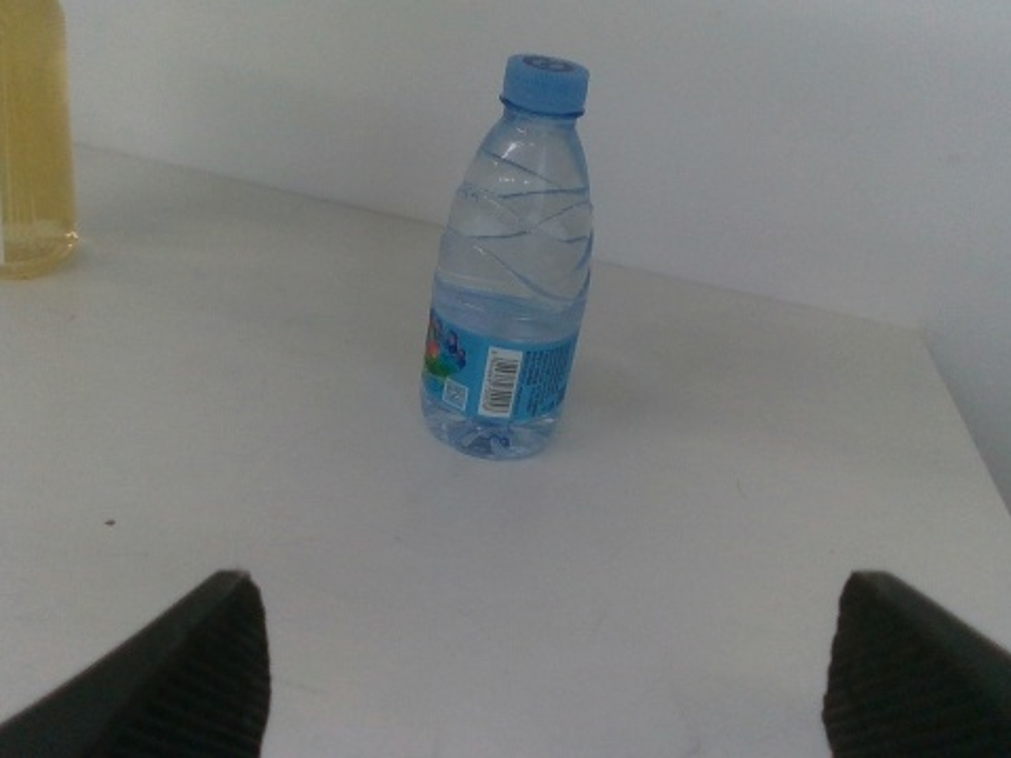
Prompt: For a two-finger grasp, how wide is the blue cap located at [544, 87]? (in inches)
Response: 1.2 inches.

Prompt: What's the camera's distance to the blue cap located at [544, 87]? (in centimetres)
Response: 35.0 centimetres.

